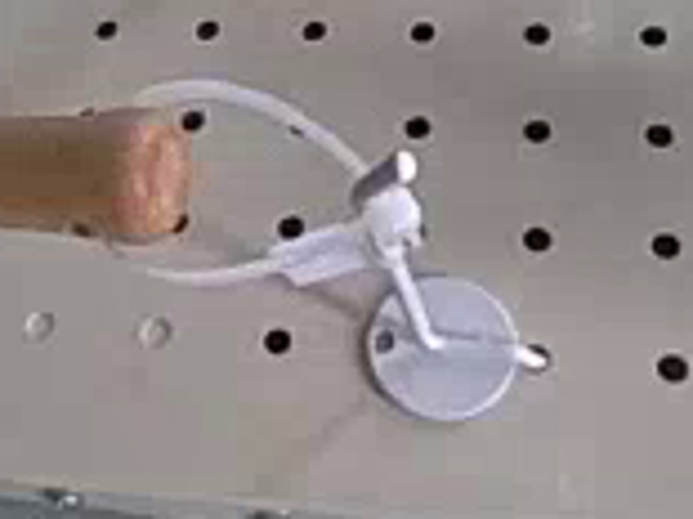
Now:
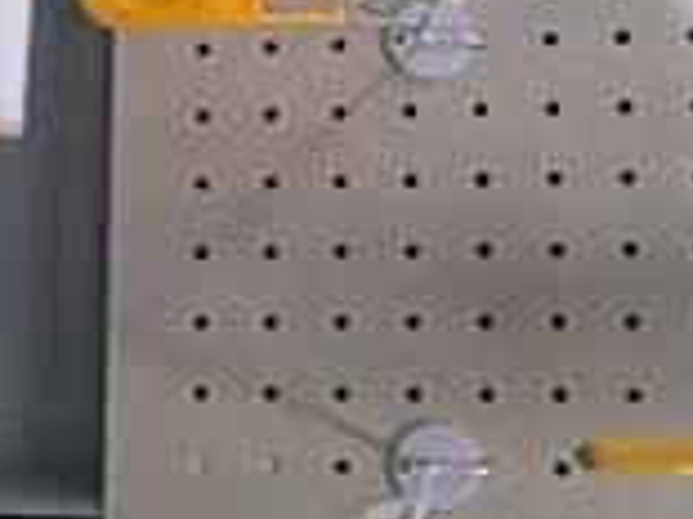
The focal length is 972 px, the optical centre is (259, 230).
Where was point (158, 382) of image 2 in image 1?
hidden
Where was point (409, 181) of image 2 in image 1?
out of view
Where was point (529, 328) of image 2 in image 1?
[611, 144]
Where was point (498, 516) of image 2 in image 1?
[554, 446]
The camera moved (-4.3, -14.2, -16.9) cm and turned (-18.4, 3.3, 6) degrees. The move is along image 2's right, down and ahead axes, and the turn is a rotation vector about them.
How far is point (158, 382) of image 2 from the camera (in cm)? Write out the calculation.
Match in image 1: hidden, so can't triangulate
Depth ~ 40.2 cm
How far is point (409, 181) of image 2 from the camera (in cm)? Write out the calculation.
Match in image 1: out of view, so can't triangulate
Depth ~ 40.1 cm
